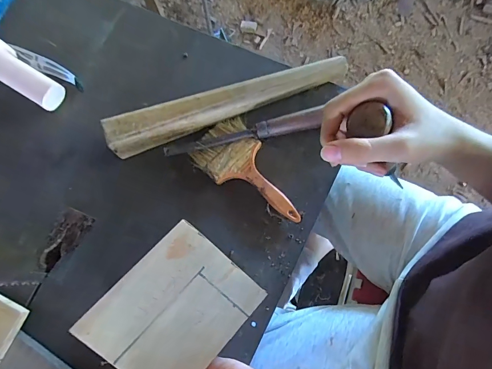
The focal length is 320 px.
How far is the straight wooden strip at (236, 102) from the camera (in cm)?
47.5
